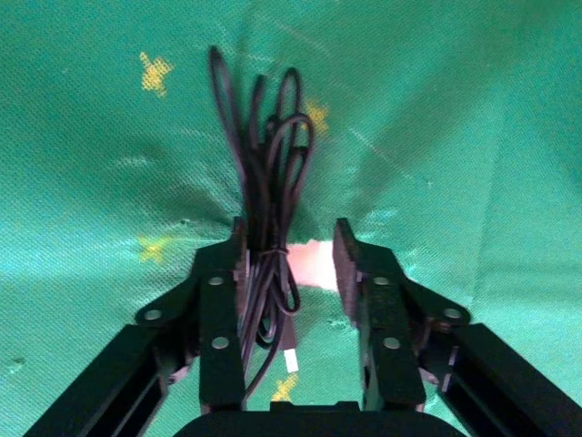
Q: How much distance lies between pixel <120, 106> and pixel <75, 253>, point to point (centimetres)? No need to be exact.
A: 6 cm
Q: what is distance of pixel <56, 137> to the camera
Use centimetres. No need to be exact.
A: 14 cm
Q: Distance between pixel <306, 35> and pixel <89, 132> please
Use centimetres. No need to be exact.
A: 10 cm
